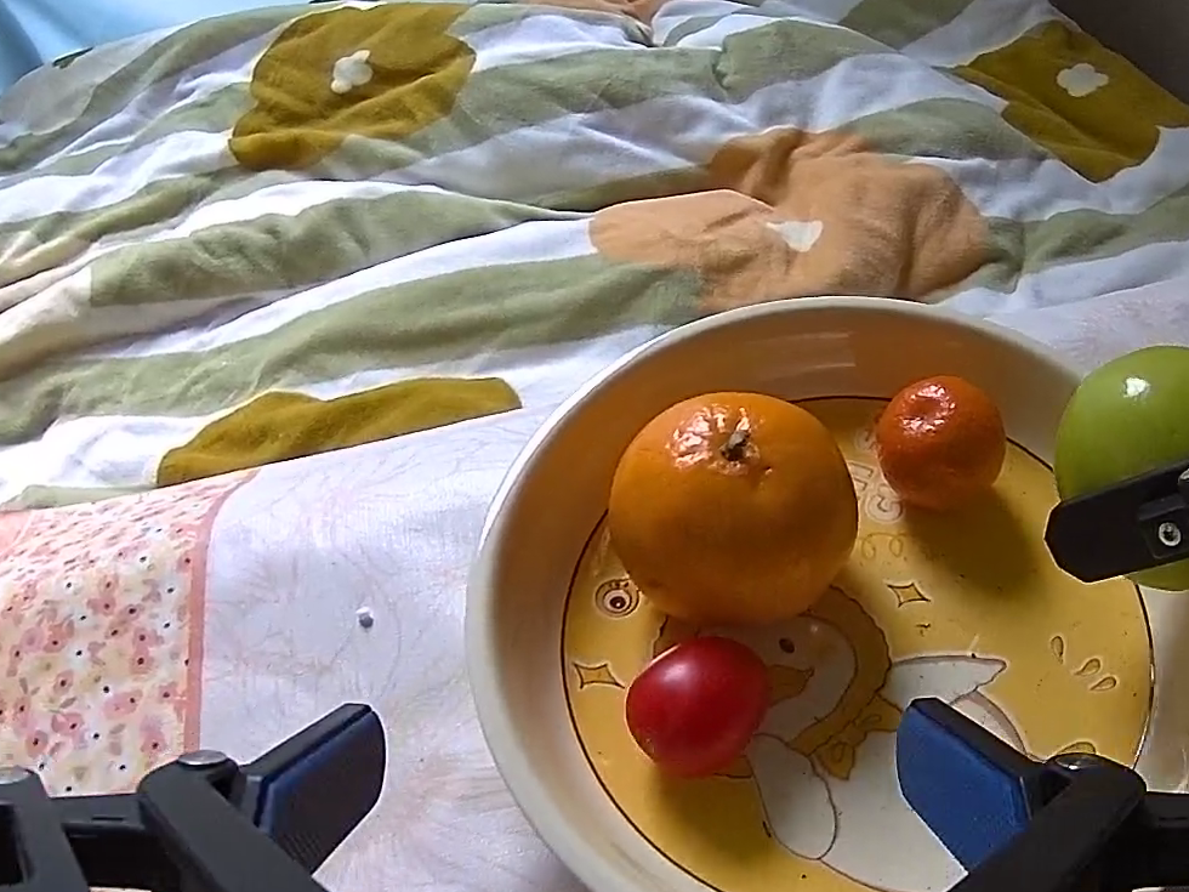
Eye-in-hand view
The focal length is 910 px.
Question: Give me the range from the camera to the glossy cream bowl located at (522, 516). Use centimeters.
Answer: 23.8 cm

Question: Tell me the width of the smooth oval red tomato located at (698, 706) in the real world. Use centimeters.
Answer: 3.6 cm

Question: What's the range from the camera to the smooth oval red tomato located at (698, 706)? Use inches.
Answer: 8.1 in

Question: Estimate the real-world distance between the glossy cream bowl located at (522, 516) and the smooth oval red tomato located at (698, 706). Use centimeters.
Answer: 7.1 cm

